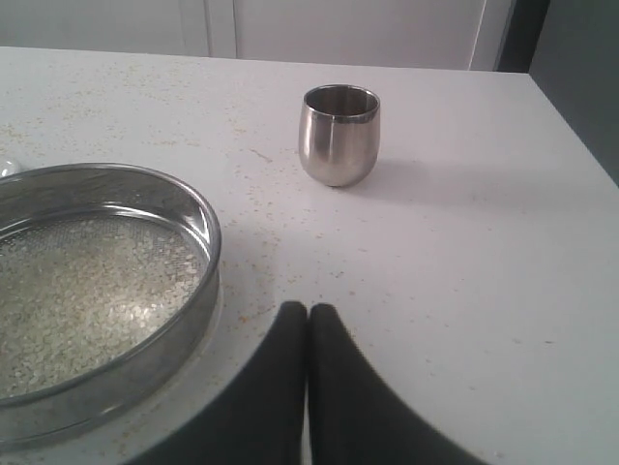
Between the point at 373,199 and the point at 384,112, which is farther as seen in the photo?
the point at 384,112

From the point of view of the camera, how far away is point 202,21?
3.331 ft

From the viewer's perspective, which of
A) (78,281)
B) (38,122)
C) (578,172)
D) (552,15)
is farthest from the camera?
(552,15)

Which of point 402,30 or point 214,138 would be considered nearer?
point 214,138

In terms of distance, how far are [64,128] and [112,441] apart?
37.8 centimetres

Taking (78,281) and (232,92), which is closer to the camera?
(78,281)

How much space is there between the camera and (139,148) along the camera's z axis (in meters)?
0.490

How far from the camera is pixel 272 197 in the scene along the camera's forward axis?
16.95 inches

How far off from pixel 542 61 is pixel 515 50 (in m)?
0.176

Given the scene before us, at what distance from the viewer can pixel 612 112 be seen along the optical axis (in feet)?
1.654

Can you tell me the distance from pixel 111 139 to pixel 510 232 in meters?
0.399

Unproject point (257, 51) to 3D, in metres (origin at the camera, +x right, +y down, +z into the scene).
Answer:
(-0.111, -0.350, 1.047)

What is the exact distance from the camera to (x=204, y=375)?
283mm

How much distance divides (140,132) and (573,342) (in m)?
0.443

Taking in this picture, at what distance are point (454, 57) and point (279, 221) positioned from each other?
751 millimetres

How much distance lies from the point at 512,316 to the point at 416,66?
2.586 feet

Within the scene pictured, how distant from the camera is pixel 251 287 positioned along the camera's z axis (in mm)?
341

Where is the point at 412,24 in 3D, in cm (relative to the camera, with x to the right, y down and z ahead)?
(20.8, -37.6, 96.3)

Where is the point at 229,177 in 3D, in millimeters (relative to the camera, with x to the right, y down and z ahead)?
(-75, -33, 453)

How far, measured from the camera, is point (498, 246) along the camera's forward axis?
0.385 meters

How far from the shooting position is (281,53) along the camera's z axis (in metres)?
1.043

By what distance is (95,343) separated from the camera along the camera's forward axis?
294mm

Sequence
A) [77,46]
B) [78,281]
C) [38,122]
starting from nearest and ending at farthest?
[78,281] → [38,122] → [77,46]
